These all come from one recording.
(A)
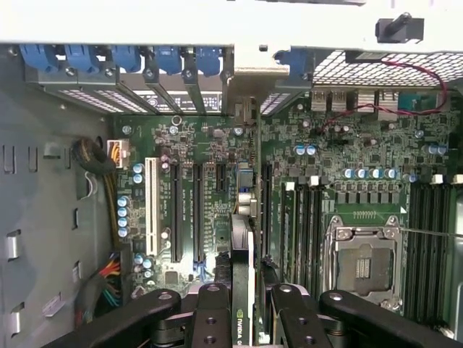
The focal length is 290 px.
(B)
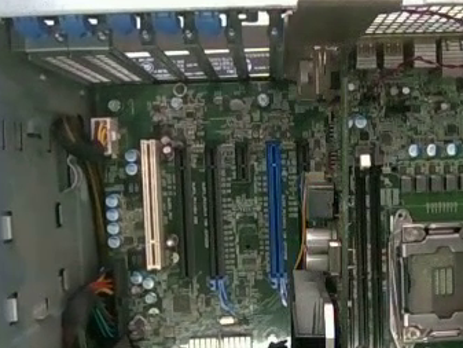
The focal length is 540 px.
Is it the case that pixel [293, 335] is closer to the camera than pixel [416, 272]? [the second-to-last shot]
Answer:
yes
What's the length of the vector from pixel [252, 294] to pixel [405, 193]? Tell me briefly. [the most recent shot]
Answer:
Roughly 12.7 centimeters.
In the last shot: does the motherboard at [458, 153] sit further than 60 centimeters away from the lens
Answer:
no
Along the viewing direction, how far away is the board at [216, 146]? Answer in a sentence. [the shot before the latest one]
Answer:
It's roughly 25.9 centimeters from the lens.
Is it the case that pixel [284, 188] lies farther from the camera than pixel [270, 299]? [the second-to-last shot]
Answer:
yes
